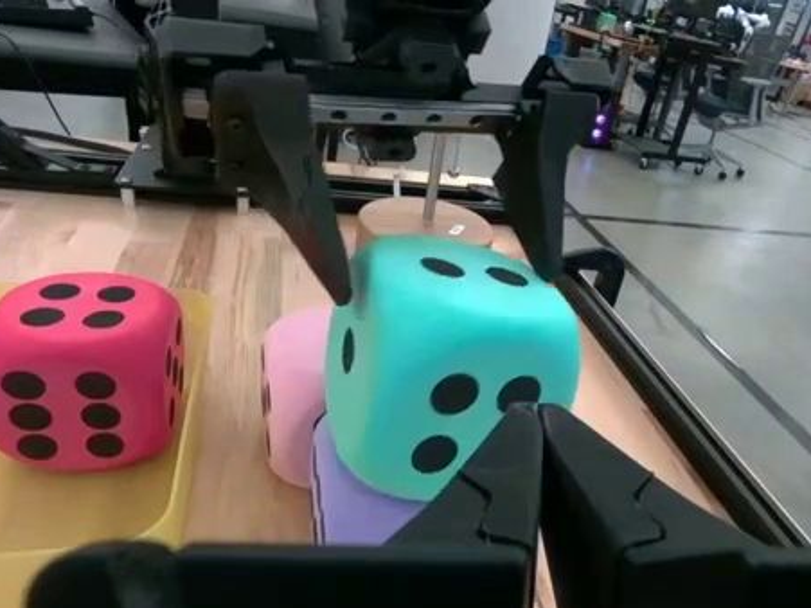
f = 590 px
TCP to the purple die at (x=376, y=508), side/vertical/depth components?
a. 52 mm to the left / 89 mm down / 90 mm forward
b. 52 mm to the right / 89 mm down / 90 mm forward
c. 52 mm to the left / 89 mm up / 90 mm forward
d. 52 mm to the right / 89 mm up / 90 mm forward

a.

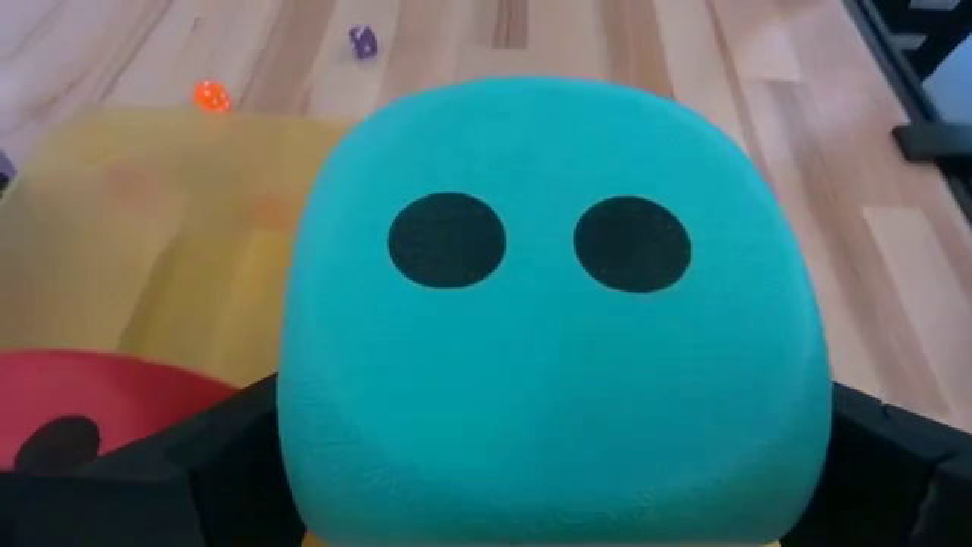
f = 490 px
TCP to the tiny purple die at (x=362, y=43), side/vertical/depth components?
a. 90 mm to the left / 89 mm down / 238 mm forward
b. 90 mm to the left / 89 mm up / 238 mm forward
c. 90 mm to the right / 89 mm down / 238 mm forward
d. 90 mm to the right / 89 mm up / 238 mm forward

b.

